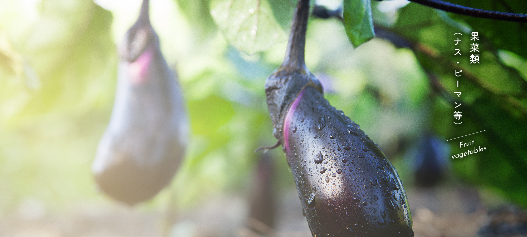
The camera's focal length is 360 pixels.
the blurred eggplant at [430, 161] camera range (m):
0.686
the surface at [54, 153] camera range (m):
0.877
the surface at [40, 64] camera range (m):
0.366
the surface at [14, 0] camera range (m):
0.319
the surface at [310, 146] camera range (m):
0.186
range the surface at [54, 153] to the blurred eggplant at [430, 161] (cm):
85.6
